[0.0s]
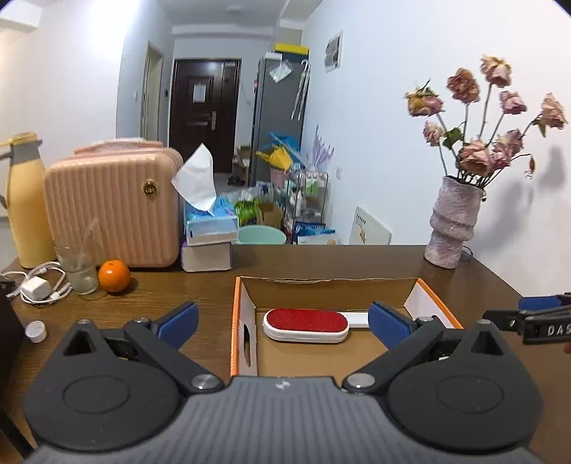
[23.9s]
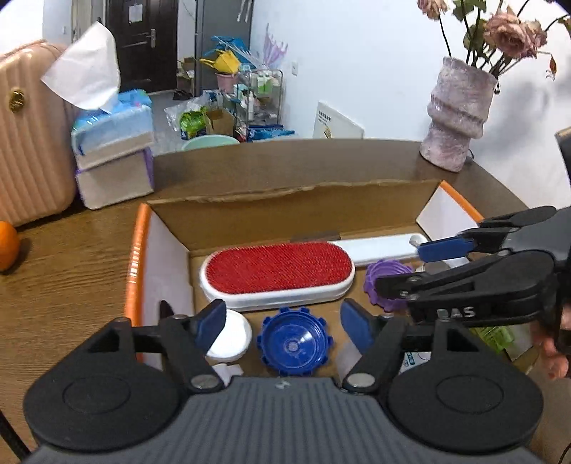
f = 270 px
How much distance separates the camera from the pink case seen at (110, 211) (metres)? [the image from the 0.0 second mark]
0.41 m.
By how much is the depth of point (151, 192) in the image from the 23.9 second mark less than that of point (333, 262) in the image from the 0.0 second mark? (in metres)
0.30 m.
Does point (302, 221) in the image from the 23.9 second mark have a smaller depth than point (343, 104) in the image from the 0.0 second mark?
Yes.
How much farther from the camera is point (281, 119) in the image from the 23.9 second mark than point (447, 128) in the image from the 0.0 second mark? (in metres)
0.97 m.
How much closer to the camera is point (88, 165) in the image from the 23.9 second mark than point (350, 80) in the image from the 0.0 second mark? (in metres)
1.40 m.
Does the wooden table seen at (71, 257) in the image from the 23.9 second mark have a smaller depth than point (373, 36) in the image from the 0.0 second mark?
Yes.
